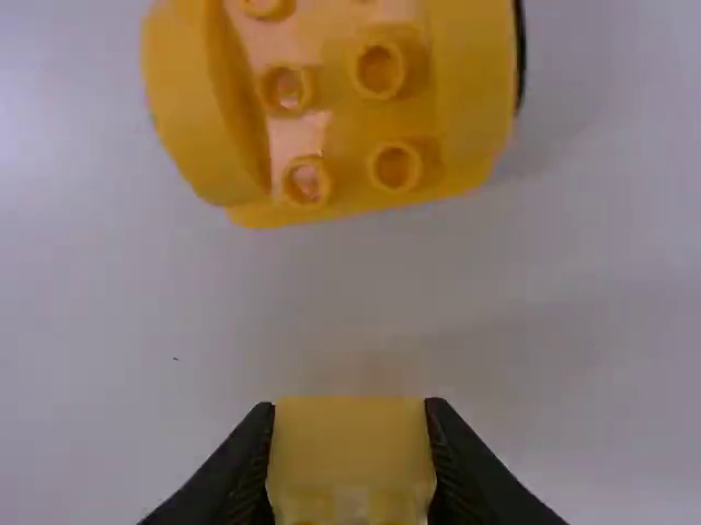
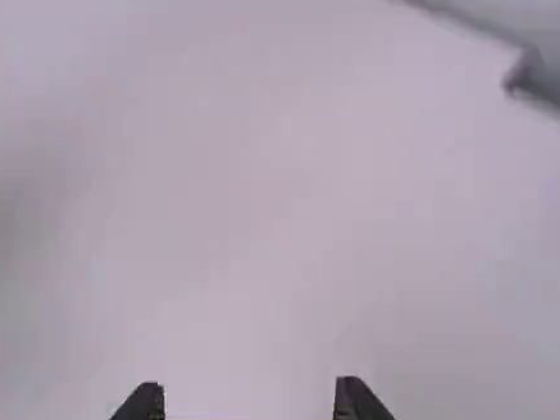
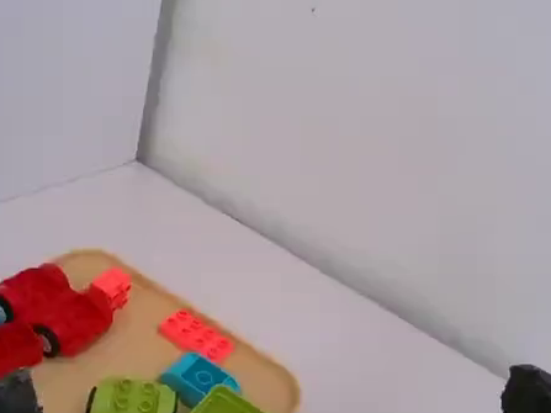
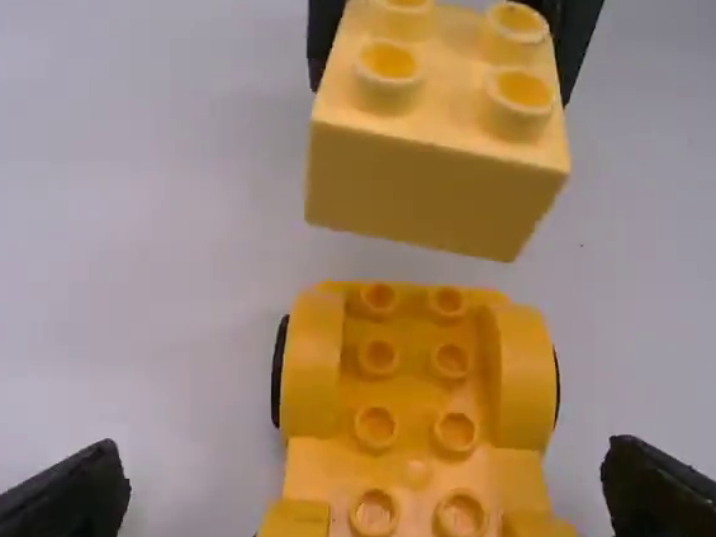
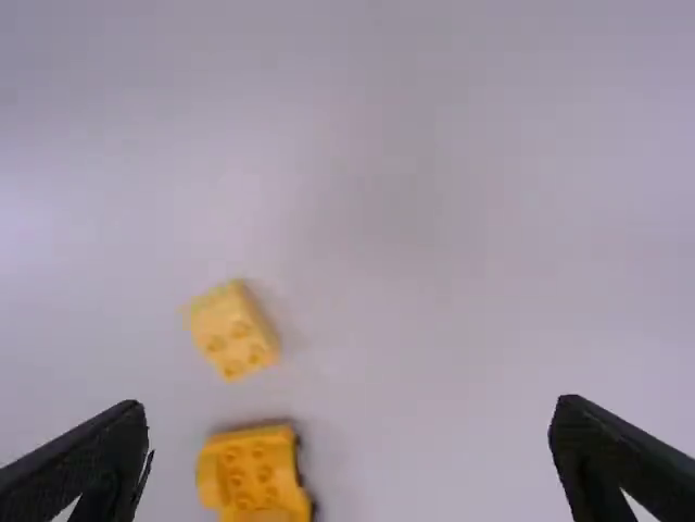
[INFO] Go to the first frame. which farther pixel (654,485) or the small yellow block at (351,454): pixel (654,485)
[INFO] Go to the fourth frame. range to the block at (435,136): 6.1 cm
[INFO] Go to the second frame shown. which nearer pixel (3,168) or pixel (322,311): pixel (322,311)
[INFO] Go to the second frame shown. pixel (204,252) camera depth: 27.0 cm
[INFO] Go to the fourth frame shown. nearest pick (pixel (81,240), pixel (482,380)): pixel (482,380)
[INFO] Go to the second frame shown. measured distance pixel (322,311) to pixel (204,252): 7.1 cm
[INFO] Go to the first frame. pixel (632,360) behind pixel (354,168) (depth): 3.5 cm
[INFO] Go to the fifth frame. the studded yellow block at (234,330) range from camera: 22.6 cm
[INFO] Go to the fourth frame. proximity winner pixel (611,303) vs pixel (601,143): pixel (611,303)
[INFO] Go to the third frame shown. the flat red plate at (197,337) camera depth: 43.3 cm
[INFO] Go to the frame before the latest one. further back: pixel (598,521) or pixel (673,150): pixel (673,150)
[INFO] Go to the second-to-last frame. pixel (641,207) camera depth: 18.1 cm
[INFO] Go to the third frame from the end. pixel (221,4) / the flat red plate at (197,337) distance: 40.3 cm
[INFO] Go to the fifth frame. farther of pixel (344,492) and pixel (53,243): pixel (344,492)
